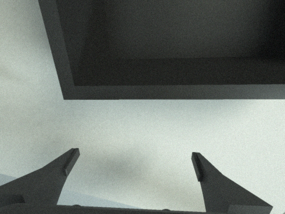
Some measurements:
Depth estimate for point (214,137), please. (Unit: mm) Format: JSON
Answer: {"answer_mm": 169}
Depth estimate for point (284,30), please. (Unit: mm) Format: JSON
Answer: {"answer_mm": 121}
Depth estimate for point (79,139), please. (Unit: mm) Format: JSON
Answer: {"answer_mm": 183}
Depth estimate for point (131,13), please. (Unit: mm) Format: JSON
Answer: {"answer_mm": 124}
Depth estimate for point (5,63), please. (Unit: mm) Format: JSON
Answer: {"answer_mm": 151}
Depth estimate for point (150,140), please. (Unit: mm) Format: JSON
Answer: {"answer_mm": 176}
